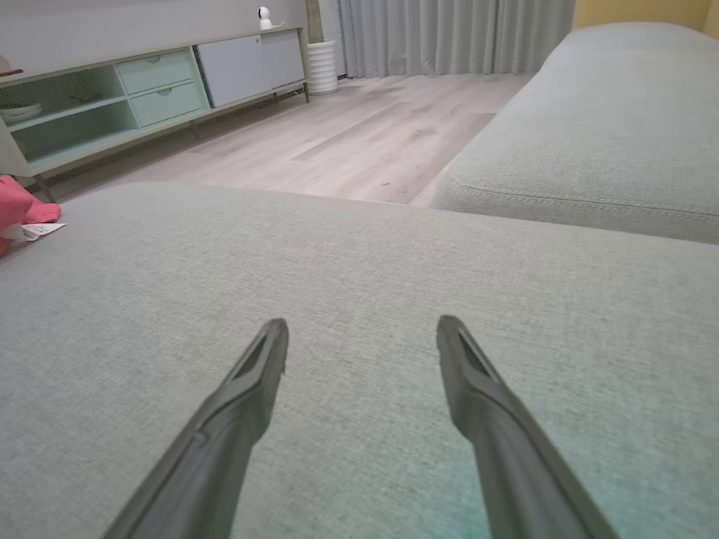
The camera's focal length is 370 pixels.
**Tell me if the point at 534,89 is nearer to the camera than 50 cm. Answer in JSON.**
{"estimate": false}

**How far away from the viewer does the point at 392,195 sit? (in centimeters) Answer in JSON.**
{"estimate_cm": 128}

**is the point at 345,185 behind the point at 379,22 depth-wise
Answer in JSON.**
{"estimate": false}

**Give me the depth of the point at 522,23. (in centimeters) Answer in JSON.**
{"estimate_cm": 291}

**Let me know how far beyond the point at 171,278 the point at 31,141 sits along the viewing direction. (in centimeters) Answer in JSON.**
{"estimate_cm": 146}

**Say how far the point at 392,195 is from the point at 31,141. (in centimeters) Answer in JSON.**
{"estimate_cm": 172}

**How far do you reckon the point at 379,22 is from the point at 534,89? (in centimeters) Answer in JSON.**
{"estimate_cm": 319}

